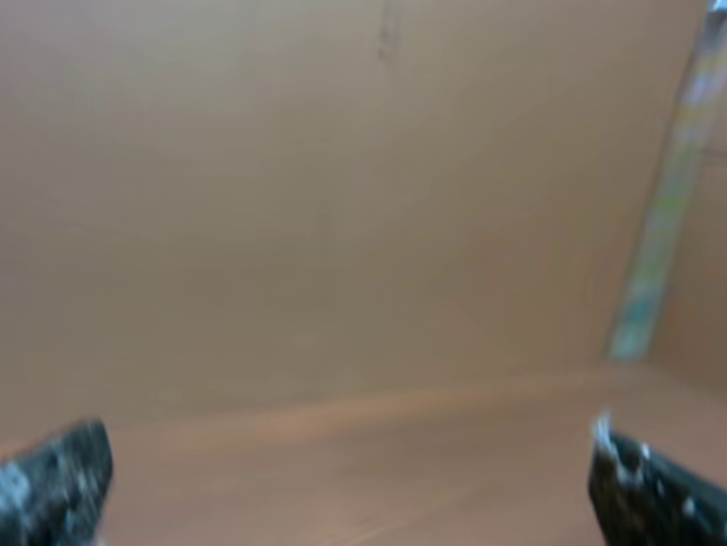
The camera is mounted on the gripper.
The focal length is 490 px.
Which of the two, pixel (0, 423) or pixel (374, 302), is further from the camera?
Answer: pixel (374, 302)
Work out how far pixel (117, 419) is from the camera's viewpoint. Answer in millimetres.
Answer: about 637 millimetres
Measure pixel (452, 404) to pixel (6, 241), straight line. Answer in millimetres.
Answer: about 634 millimetres
Which of these is closer to the viewer: pixel (6, 241) or pixel (217, 307)?
Answer: pixel (6, 241)
What's the distance from my viewpoint to pixel (452, 404)? Answer in millimetres.
Answer: about 777 millimetres
what depth is pixel (159, 255) at
Answer in millimetres.
Answer: about 610 millimetres
